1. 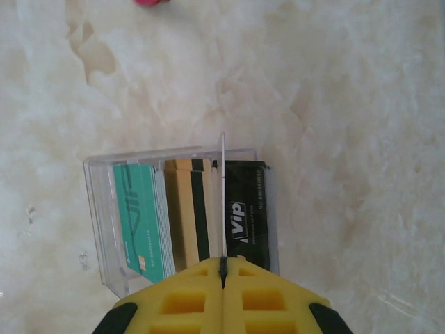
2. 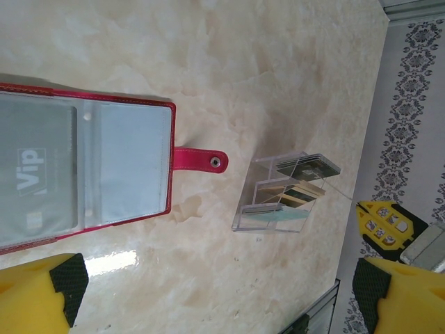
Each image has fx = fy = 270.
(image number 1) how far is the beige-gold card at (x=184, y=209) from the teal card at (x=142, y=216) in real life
Roughly 0.030m.
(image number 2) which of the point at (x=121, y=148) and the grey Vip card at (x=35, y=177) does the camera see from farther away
The point at (x=121, y=148).
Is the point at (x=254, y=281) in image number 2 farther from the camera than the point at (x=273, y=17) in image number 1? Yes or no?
Yes.
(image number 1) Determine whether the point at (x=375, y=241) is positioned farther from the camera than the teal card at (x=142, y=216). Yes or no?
Yes.
